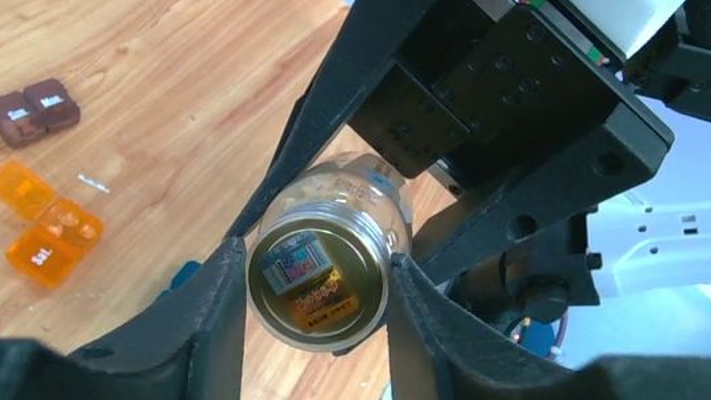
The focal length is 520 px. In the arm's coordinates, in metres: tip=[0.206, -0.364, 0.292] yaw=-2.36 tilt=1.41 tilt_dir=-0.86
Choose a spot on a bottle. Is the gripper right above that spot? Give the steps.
Bottle: at (330, 235)
Where the gripper would land: (321, 258)
Gap right in the image ≈ -0.004 m
Gap up in the image ≈ 0.000 m
Image right, in the arm's axes = (cos(yaw), sin(yaw)) = (cos(-2.36), sin(-2.36)) = (-0.710, -0.704)
Image up, in the arm's axes = (-sin(yaw), cos(yaw)) = (0.704, -0.710)
Move = gap right * image right + gap up * image up = -0.004 * (-0.710, -0.704) + 0.000 * (0.704, -0.710) = (0.003, 0.003) m
Goal = tip + move = (0.206, -0.364) + (0.003, 0.003) = (0.209, -0.361) m
Length of the move = sqrt(0.003^2 + 0.003^2) = 0.004 m
Lined up (within 0.02 m)? 0.004 < 0.02, so yes
